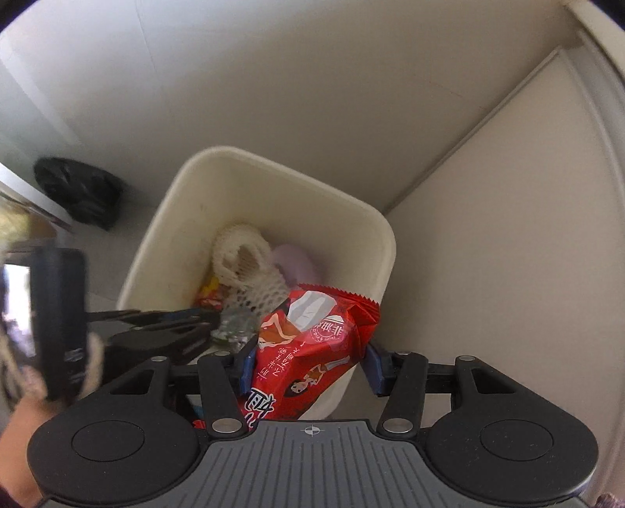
d(the point at <268, 377>, the black bag at <79, 192>): 82.7 centimetres
viewer distance to the black bag at <79, 192>: 57.5 centimetres
the point at <252, 77> depth value: 28.3 centimetres
the point at <134, 124> to the point at <252, 77> dist: 25.9 centimetres
the point at <275, 364>/the point at <462, 71> closer to camera: the point at <275, 364>
